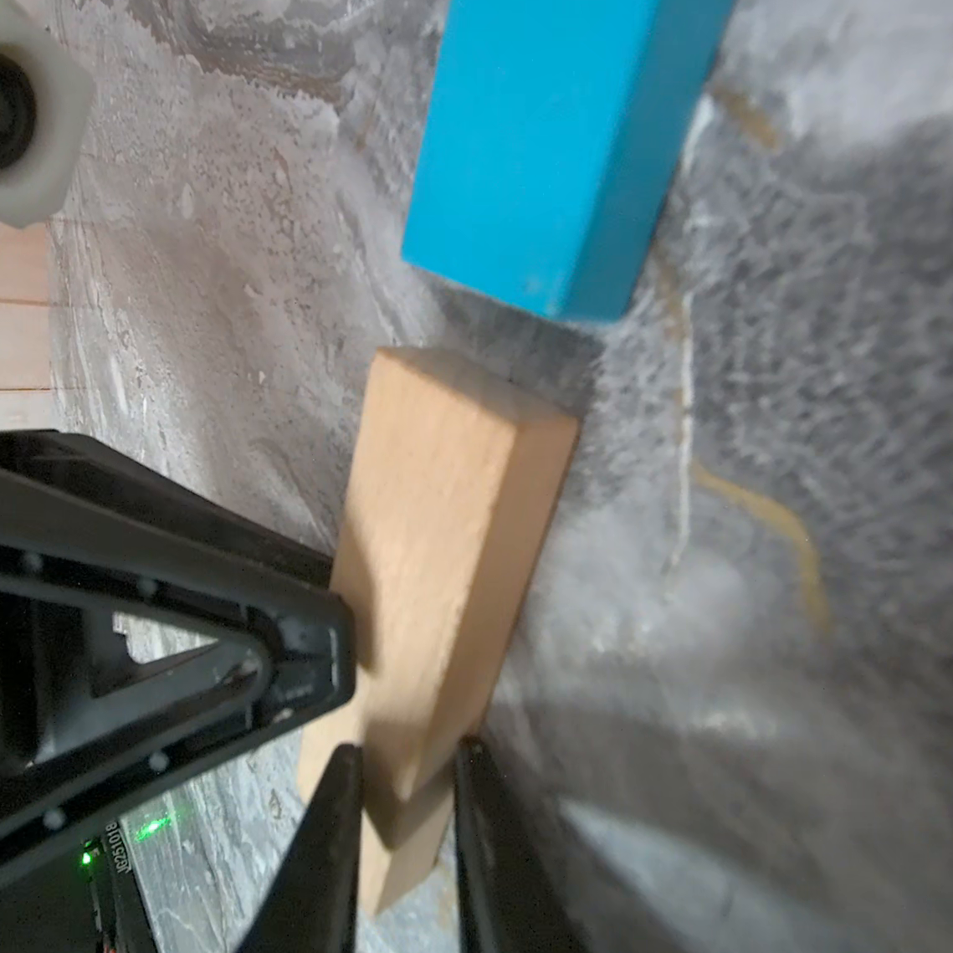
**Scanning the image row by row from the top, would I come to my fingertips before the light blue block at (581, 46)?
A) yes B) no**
B)

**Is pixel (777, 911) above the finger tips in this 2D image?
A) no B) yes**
A)

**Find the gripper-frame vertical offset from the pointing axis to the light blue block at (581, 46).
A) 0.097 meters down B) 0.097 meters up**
B)

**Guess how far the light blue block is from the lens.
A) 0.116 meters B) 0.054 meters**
B)

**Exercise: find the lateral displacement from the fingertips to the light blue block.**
0.016 meters to the right.

